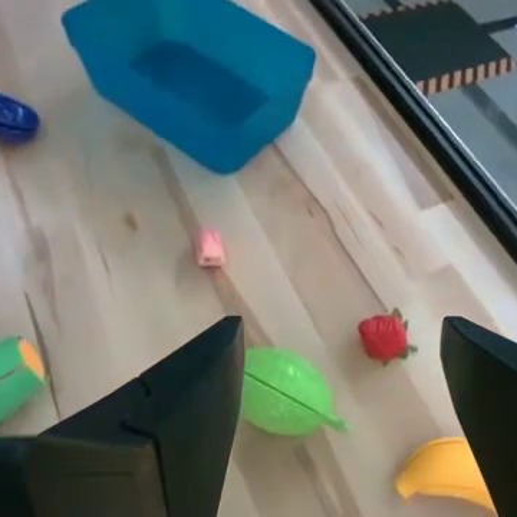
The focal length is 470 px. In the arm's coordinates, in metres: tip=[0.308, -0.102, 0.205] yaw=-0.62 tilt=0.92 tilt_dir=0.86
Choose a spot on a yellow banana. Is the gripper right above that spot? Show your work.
Yellow banana: at (445, 474)
Going straight down, the gripper lands at: (284, 467)
Gap right in the picture ≈ 0.097 m
Gap up in the picture ≈ -0.005 m
Picture right, in the arm's axes = (cos(yaw), sin(yaw)) = (cos(-0.62), sin(-0.62)) = (0.814, -0.581)
Picture up, in the arm's axes = (-sin(yaw), cos(yaw)) = (0.581, 0.814)
Move = gap right · picture right + gap up · picture up = 0.097 · (0.814, -0.581) + (-0.005) · (0.581, 0.814) = (0.076, -0.060) m
Target = tip + move = (0.308, -0.102) + (0.076, -0.060) = (0.384, -0.162) m
Distance to move = √(0.076² + (-0.060)²) = 0.097 m
Lined up (within 0.02 m)? 0.097 ≥ 0.02, so no
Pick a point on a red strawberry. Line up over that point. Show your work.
Red strawberry: at (384, 338)
Going straight down, the gripper lands at: (284, 467)
Gap right in the picture ≈ 0.063 m
Gap up in the picture ≈ 0.079 m
Picture right, in the arm's axes = (cos(yaw), sin(yaw)) = (cos(-0.62), sin(-0.62)) = (0.814, -0.581)
Picture up, in the arm's axes = (-sin(yaw), cos(yaw)) = (0.581, 0.814)
Move = gap right · picture right + gap up · picture up = 0.063 · (0.814, -0.581) + 0.079 · (0.581, 0.814) = (0.097, 0.028) m
Target = tip + move = (0.308, -0.102) + (0.097, 0.028) = (0.405, -0.074) m
Distance to move = √(0.097² + 0.028²) = 0.101 m
Lined up to begin with (within 0.02 m)? 0.101 ≥ 0.02, so no
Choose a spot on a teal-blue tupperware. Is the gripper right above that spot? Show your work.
Teal-blue tupperware: at (191, 78)
Going straight down, the gripper lands at: (284, 467)
Gap right in the picture ≈ -0.104 m
Gap up in the picture ≈ 0.345 m
Picture right, in the arm's axes = (cos(yaw), sin(yaw)) = (cos(-0.62), sin(-0.62)) = (0.814, -0.581)
Picture up, in the arm's axes = (-sin(yaw), cos(yaw)) = (0.581, 0.814)
Move = gap right · picture right + gap up · picture up = -0.104 · (0.814, -0.581) + 0.345 · (0.581, 0.814) = (0.116, 0.341) m
Target = tip + move = (0.308, -0.102) + (0.116, 0.341) = (0.424, 0.239) m
Distance to move = √(0.116² + 0.341²) = 0.360 m
Lined up (within 0.02 m)? 0.360 ≥ 0.02, so no
